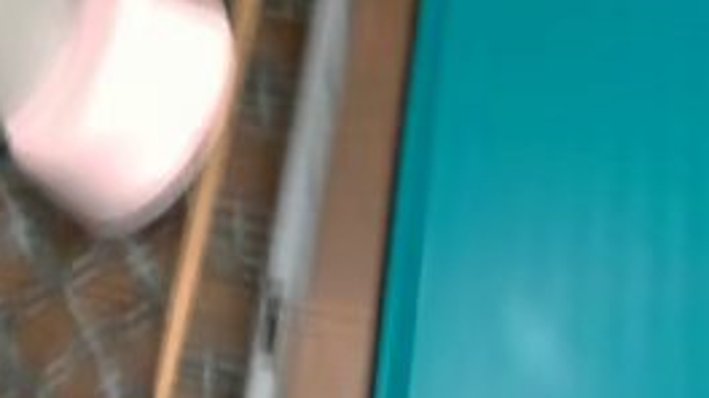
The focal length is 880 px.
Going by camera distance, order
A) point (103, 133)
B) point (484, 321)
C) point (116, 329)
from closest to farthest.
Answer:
1. point (103, 133)
2. point (116, 329)
3. point (484, 321)

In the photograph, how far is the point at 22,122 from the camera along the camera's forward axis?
359 mm

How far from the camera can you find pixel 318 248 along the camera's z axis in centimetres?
44.8

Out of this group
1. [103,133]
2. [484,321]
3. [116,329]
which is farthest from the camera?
[484,321]

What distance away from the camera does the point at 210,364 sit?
1.345ft

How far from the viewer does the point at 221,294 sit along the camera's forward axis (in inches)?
17.00

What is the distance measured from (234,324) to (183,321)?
38mm

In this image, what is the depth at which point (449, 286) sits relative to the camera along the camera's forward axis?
44.7 centimetres

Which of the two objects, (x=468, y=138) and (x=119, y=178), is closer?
(x=119, y=178)

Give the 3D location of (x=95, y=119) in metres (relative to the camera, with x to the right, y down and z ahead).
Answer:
(-0.106, -0.032, 0.345)

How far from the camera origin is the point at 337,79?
43.8 centimetres

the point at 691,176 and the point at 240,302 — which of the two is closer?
the point at 240,302

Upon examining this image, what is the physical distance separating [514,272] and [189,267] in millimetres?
159

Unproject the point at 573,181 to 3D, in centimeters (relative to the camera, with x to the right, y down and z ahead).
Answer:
(10.6, -0.9, 47.1)

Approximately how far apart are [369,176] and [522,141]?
80 mm

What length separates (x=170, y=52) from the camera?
351 mm

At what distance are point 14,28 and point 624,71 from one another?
0.315 m

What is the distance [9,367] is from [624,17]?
36.8cm

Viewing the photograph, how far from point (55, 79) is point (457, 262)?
216mm

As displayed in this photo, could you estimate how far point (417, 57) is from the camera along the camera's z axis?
18.52 inches

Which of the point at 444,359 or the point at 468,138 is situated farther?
the point at 468,138

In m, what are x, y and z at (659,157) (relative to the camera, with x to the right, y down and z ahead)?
(0.148, -0.021, 0.480)

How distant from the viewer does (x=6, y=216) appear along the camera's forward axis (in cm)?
41.1
